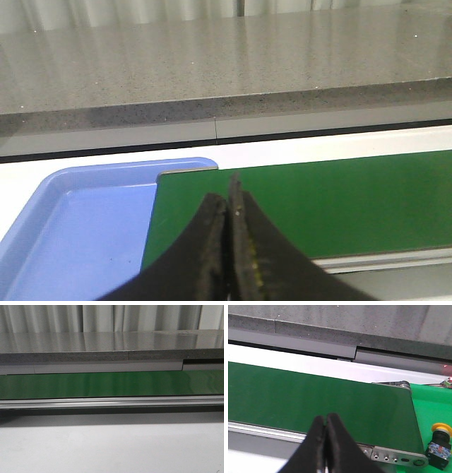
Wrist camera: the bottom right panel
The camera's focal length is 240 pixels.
Operator: wondering how long the button at (439, 443) is
Use a full sentence.
Robot: In the real world, the longest dimension of the button at (439, 443) is about 0.081 m.
Operator: What's the z-distance of the button at (439, 443) from the camera? Use a full sentence.
Robot: Judging by eye, the button at (439, 443) is 0.412 m from the camera.
